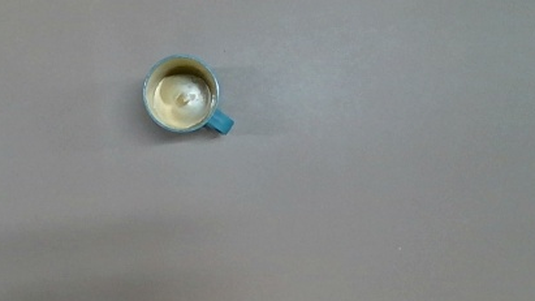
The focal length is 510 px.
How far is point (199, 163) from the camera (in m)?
0.637
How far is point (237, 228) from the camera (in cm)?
64.0
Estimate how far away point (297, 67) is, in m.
0.630
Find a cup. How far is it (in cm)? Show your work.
Location: (178, 86)
Endpoints: (187, 132), (190, 57)
Apparent size = √((190 − 187)² + (132 − 57)²) = 75 px
True size ≈ 9.0 cm
Depth = focal length × true size ÷ apparent size = 510 × 9.0 ÷ 75 = 61.2 cm
